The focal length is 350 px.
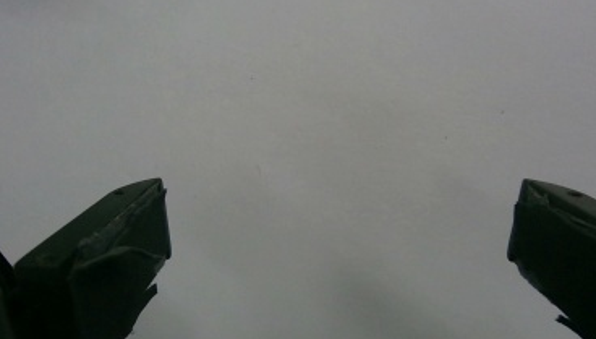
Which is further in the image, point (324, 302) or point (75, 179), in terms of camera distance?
point (75, 179)

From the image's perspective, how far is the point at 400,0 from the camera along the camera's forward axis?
24.1 centimetres

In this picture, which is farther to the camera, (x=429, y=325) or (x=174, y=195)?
(x=174, y=195)

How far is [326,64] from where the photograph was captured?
0.216 m

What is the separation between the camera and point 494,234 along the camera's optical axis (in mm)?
158

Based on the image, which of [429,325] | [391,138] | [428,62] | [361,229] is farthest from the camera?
[428,62]

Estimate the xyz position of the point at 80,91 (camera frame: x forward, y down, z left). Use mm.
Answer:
(221, -49, 136)

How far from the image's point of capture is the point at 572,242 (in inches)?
2.76

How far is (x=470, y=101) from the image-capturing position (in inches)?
7.71

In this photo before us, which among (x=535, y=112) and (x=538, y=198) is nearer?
(x=538, y=198)

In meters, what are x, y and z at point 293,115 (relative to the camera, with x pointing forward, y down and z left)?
(0.199, -0.030, 0.002)

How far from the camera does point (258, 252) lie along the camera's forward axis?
16.1 centimetres

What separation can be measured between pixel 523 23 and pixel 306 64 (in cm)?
14.3

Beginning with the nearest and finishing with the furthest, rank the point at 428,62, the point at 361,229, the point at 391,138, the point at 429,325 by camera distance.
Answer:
the point at 429,325
the point at 361,229
the point at 391,138
the point at 428,62

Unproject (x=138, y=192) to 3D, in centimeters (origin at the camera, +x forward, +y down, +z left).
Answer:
(8.1, 0.5, 3.7)

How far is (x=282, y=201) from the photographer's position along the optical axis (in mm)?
173

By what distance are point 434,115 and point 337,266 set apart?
0.327 ft

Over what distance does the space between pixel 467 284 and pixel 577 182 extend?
0.080 m

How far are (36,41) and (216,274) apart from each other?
22.0cm

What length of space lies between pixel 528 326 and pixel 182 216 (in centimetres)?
15.9

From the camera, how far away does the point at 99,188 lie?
184mm

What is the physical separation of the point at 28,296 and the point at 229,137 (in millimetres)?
144

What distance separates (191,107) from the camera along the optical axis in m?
0.207
